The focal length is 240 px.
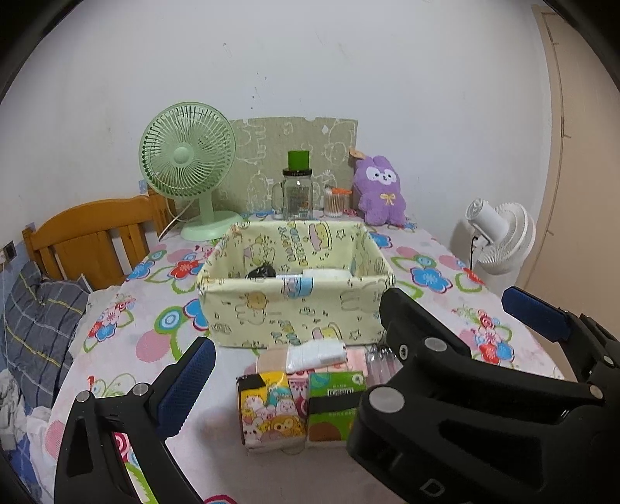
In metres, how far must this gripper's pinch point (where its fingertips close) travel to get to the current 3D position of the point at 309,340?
0.133

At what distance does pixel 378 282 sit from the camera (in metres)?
0.220

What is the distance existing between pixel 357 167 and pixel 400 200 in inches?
6.10

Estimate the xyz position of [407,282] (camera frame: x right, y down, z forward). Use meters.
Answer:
(0.162, 0.020, 0.383)

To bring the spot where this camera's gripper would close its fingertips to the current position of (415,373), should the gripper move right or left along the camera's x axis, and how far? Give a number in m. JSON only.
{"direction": "right", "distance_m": 0.028}

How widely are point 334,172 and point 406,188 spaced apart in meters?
0.252

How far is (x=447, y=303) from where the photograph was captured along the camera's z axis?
13.16 inches

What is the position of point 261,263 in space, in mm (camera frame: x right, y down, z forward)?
(-79, -12, 365)

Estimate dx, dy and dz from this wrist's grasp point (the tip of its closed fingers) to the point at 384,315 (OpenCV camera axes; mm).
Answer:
(33, -14, -25)

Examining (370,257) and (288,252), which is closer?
(370,257)

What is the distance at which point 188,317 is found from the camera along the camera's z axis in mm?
305

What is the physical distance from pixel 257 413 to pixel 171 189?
45.7 cm

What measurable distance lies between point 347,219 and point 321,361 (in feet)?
1.583

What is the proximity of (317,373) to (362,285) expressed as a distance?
0.094 metres

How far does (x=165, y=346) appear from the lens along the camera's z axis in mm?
256

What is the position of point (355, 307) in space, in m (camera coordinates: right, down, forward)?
(0.043, 0.036, 0.236)

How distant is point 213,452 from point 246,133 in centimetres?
69.7

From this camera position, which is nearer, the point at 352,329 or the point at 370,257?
the point at 352,329

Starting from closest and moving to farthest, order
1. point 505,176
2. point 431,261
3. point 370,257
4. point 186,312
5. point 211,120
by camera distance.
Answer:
point 370,257 → point 186,312 → point 211,120 → point 431,261 → point 505,176

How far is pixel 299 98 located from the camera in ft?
1.769

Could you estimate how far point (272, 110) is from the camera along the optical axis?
1.801 feet

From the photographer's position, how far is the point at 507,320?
0.951 ft

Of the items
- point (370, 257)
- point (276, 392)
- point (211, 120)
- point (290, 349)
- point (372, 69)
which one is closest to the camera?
point (276, 392)

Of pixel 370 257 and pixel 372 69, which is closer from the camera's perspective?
pixel 370 257

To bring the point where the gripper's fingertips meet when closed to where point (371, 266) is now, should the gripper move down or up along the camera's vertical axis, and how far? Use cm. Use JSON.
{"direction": "up", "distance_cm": 4.0}

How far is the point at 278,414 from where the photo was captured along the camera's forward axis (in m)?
0.175

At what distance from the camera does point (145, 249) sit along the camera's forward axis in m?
0.667
